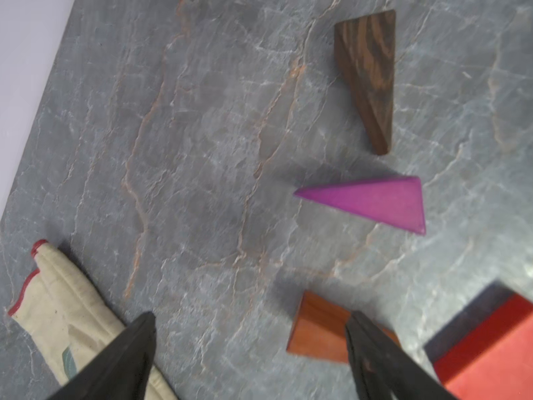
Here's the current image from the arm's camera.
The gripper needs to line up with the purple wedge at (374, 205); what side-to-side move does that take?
right 6.3 cm
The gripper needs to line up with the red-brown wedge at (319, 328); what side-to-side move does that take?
right 4.0 cm
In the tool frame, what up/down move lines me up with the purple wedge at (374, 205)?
up 3.5 cm
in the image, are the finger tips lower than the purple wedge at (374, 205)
yes
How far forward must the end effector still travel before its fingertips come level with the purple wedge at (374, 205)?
about 3.5 cm
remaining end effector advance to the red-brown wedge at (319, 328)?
about 1.9 cm
